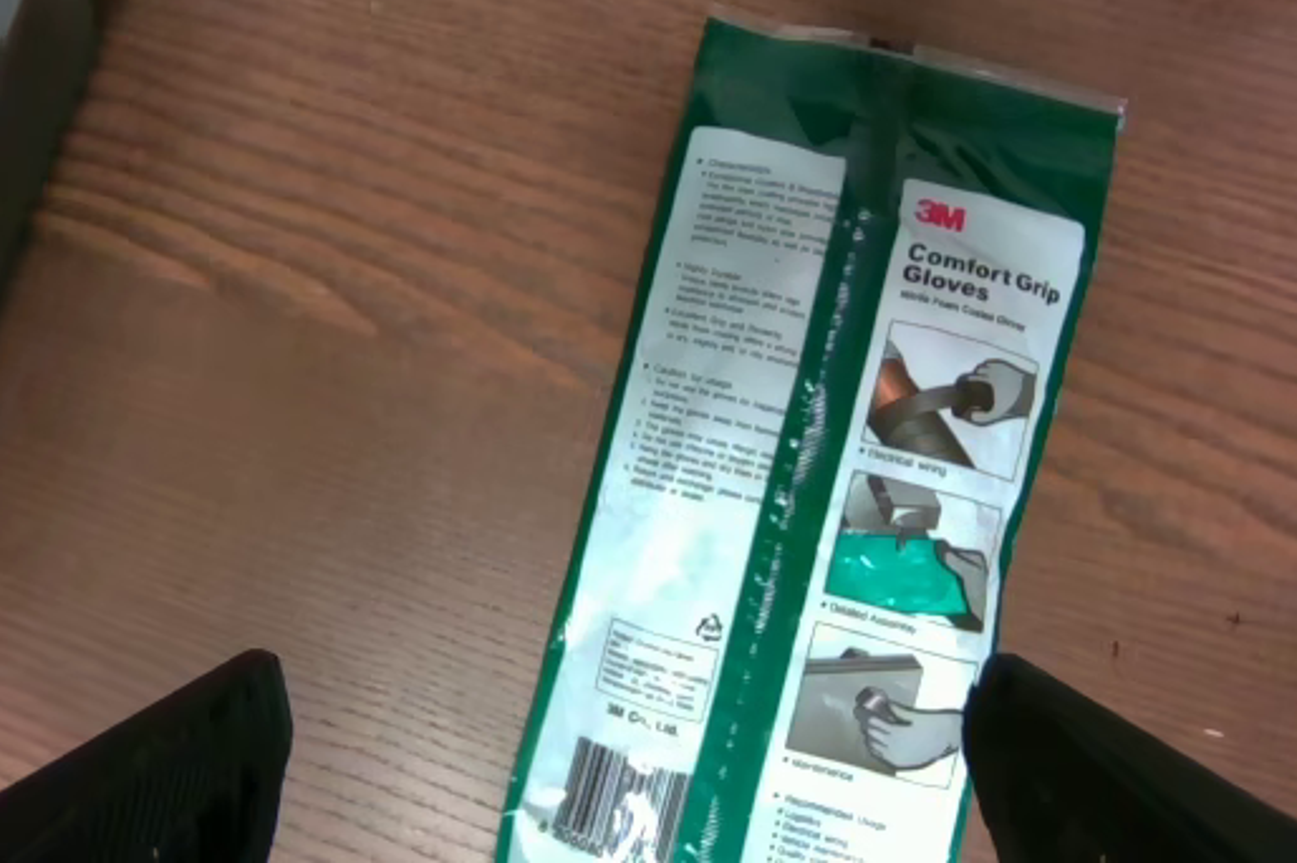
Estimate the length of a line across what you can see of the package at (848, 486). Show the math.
Real span ≈ 13.0 cm
Opposite edges: (604, 429), (1016, 526)
Span in pixels = √((1016 - 604)² + (526 - 429)²) = 423 px
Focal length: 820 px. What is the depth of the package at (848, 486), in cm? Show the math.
Depth = focal length × real span / span in pixels = 820 × 13.0 / 423 = 25.2 cm
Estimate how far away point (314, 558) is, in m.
0.270
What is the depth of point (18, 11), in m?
0.238
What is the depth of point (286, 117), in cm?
28.1
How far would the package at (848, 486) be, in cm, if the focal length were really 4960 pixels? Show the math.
Depth = focal length × real span / span in pixels = 4960 × 13.0 / 423 = 152.4 cm
